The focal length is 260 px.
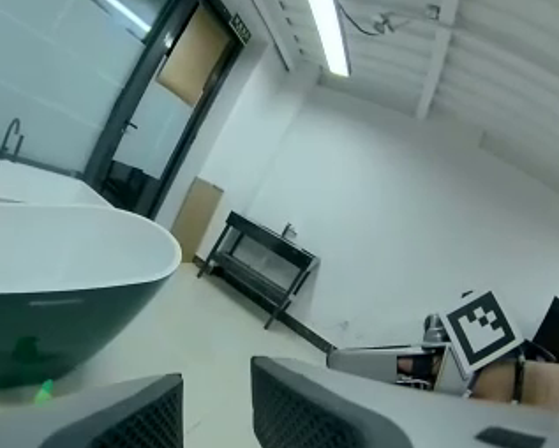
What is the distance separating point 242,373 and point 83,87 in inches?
89.86

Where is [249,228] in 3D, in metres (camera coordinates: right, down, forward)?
(-0.288, 0.042, 2.594)

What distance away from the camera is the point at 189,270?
2.795 meters

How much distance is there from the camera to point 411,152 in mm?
2696

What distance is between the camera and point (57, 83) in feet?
4.114

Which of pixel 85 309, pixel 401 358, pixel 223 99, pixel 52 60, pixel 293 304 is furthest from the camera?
pixel 293 304

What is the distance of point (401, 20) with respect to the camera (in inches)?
64.23

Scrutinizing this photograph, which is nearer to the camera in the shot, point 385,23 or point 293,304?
point 385,23

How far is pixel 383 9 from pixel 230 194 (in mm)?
2311

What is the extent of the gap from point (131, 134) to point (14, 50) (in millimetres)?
1118

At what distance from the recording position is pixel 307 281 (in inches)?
112.11

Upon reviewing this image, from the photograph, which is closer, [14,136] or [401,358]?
[401,358]

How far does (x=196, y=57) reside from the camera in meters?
2.159

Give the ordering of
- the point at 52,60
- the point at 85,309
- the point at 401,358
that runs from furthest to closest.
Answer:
the point at 52,60 → the point at 85,309 → the point at 401,358

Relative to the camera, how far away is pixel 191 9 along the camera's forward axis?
1844 mm

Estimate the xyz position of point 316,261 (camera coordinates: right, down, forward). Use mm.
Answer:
(396, 397, 2842)

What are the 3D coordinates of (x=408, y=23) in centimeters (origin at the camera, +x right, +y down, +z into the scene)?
(107.5, -153.4, 179.7)

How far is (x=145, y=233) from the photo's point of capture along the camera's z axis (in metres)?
1.211

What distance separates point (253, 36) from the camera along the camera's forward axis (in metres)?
2.477

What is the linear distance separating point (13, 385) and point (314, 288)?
261.8 cm

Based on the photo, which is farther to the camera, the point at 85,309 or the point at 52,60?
the point at 52,60

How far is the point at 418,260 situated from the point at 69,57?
10.995 ft

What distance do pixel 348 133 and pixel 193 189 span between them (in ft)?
5.813
